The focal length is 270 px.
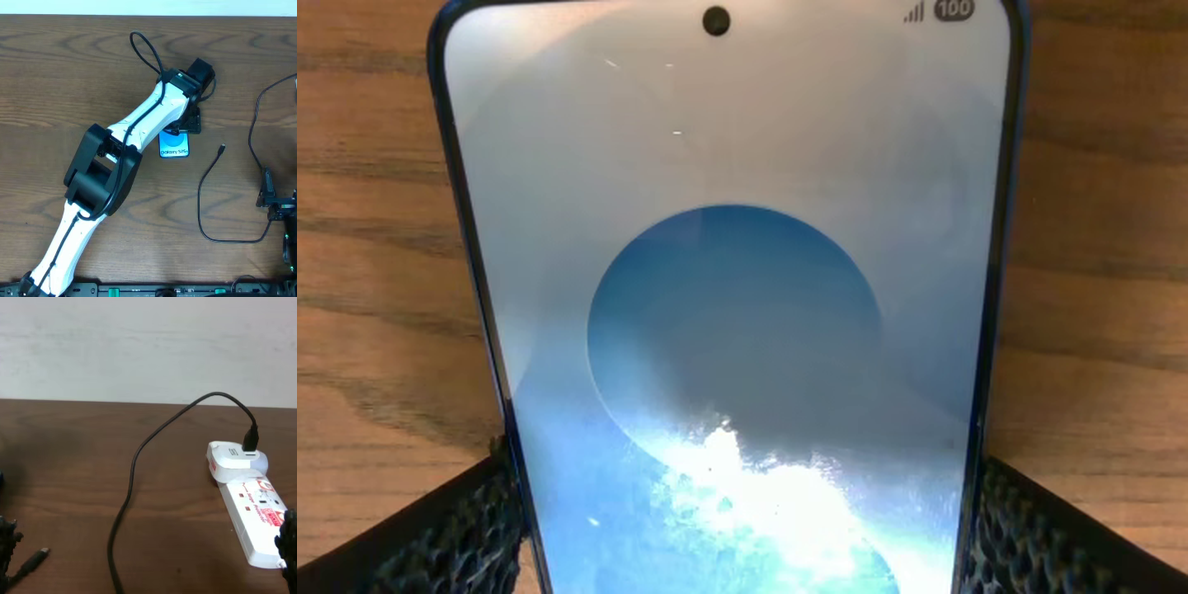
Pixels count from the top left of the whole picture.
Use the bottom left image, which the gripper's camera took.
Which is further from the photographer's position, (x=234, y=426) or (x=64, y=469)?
(x=234, y=426)

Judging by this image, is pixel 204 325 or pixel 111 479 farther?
pixel 204 325

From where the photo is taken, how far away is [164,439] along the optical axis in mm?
492

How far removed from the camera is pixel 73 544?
287 millimetres

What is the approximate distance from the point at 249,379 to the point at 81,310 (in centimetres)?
38.5

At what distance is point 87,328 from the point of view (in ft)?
1.753

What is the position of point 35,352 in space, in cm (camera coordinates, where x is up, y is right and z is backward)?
(19.6, -23.7, -55.4)

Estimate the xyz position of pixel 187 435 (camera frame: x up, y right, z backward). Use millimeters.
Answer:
(19, 73, -508)

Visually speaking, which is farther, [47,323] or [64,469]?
[47,323]

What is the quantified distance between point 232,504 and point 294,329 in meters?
0.431

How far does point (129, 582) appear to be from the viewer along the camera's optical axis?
0.836ft

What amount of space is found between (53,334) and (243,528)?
497mm

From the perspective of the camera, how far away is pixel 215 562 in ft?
0.909

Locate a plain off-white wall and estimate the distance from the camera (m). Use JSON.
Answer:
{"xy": [167, 346], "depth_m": 0.560}

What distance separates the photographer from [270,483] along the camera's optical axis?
355mm

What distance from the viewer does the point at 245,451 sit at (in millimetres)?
353

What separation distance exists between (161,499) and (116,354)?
34.6cm

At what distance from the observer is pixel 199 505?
34.9 centimetres
